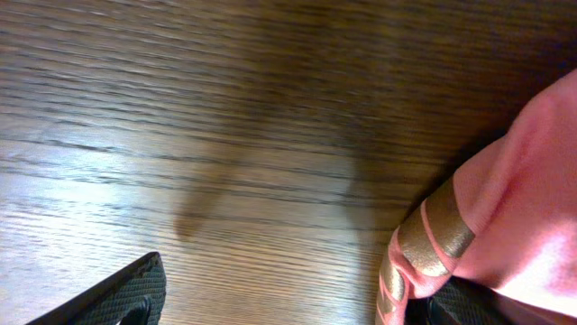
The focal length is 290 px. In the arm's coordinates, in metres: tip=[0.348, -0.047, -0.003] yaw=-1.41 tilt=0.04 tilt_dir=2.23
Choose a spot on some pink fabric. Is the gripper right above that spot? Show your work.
Pink fabric: at (516, 181)
Going straight down, the gripper lands at: (287, 249)
Offset right in the image ≈ 0.056 m
Offset up in the image ≈ 0.038 m
Image right, in the arm's axes = (cos(yaw), sin(yaw)) = (cos(-1.41), sin(-1.41)) = (0.160, -0.987)
Image up, in the arm's axes = (-sin(yaw), cos(yaw)) = (0.987, 0.160)
Move = offset right * image right + offset up * image up = 0.056 * (0.160, -0.987) + 0.038 * (0.987, 0.160) = (0.046, -0.049) m
New position = tip + move = (0.348, -0.047) + (0.046, -0.049) = (0.394, -0.096) m
Distance to move = sqrt(0.046^2 + (-0.049)^2) = 0.067 m
Lined up (within 0.02 m)? 0.067 >= 0.02, so no
